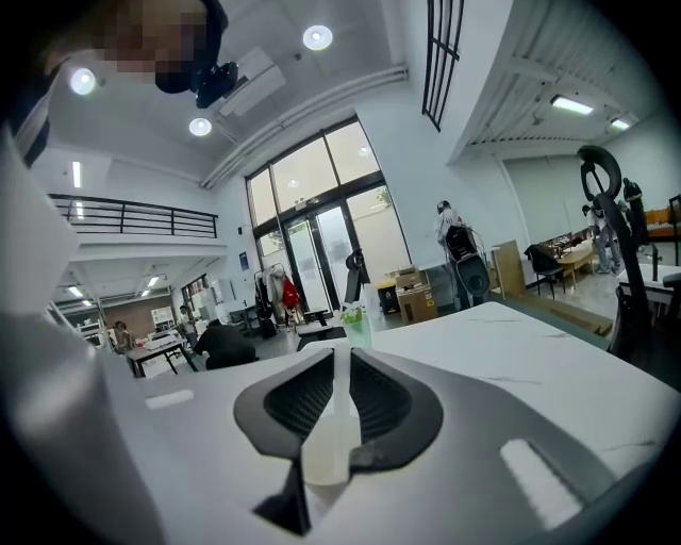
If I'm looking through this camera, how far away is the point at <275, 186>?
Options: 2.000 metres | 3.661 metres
3.661 metres
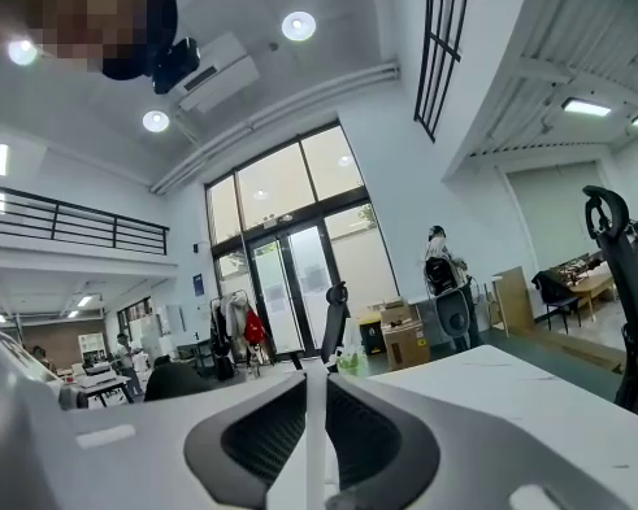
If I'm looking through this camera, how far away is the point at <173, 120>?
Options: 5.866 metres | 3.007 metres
3.007 metres
